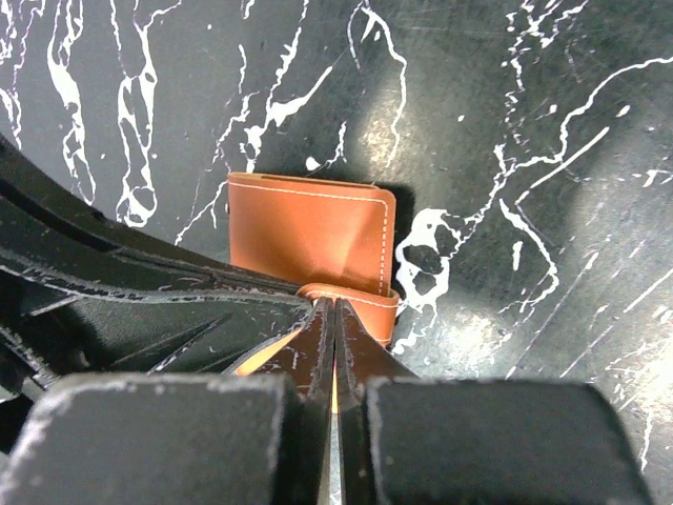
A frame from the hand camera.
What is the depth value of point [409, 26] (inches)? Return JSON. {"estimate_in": 5.8}
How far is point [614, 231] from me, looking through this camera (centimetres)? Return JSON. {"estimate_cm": 13.9}
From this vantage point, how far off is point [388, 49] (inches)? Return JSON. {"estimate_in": 6.0}
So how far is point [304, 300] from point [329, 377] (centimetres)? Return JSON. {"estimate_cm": 8.1}
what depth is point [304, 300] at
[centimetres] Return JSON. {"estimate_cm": 16.1}
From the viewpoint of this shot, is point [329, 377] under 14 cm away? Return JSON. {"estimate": true}
